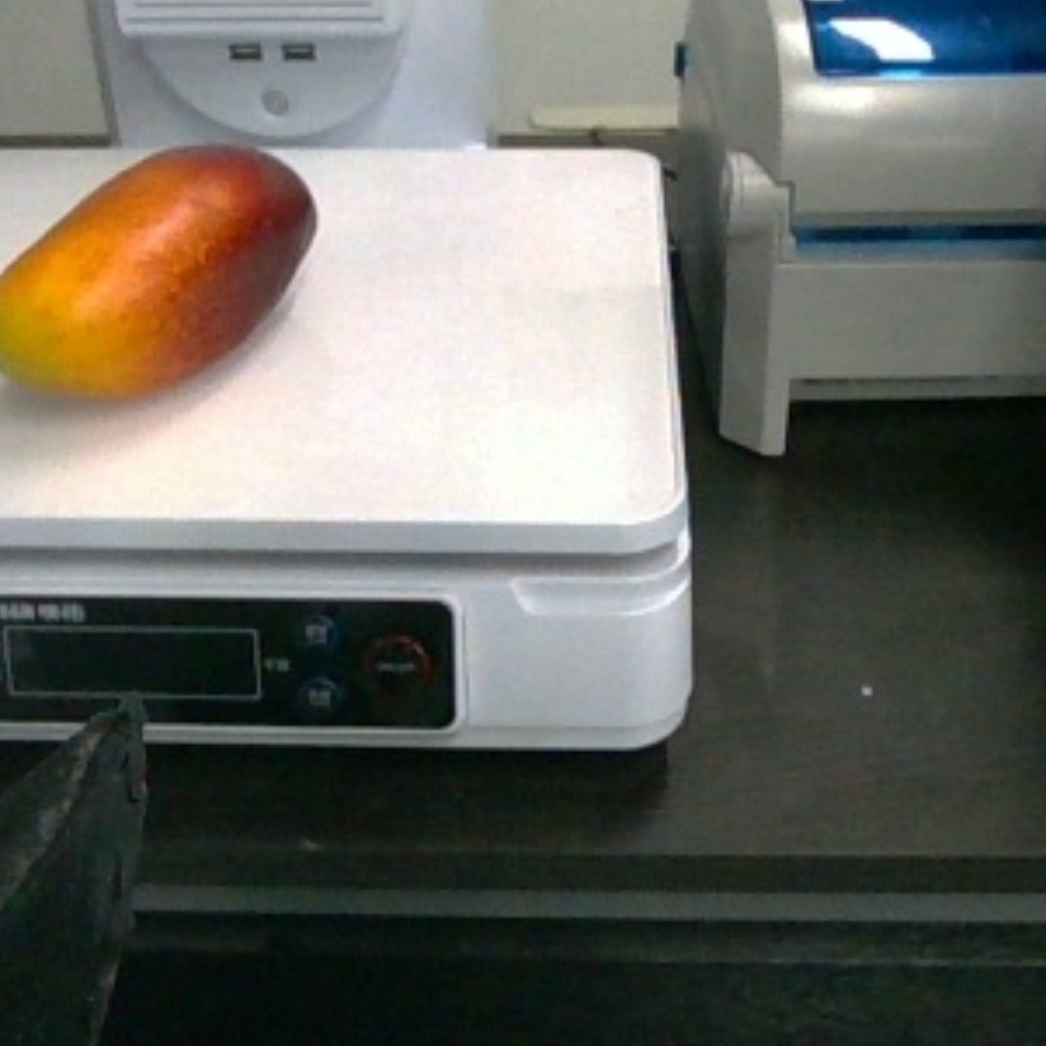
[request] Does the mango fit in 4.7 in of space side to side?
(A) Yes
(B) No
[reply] A
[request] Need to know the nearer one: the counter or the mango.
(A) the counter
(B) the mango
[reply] B
